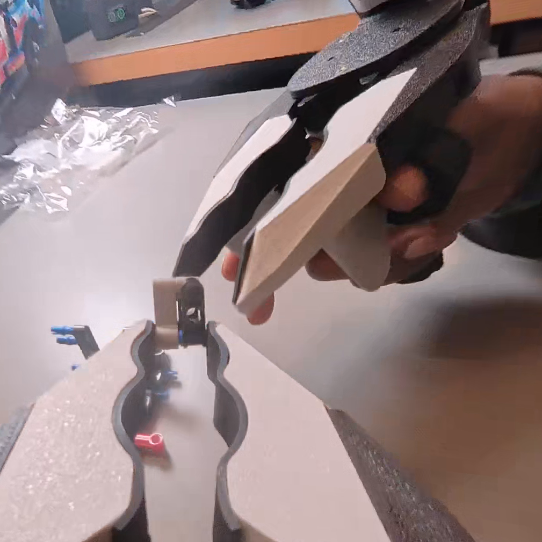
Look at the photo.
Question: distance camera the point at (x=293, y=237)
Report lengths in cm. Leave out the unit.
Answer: 14.9

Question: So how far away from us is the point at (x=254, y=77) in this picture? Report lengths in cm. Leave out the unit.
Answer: 67.3

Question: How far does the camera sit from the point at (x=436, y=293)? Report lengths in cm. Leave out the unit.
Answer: 29.1

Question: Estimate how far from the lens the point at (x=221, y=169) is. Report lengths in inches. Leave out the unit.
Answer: 8.4

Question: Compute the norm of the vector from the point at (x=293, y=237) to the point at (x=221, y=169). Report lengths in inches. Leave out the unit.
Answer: 3.1

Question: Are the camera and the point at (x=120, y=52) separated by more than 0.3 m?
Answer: Yes.

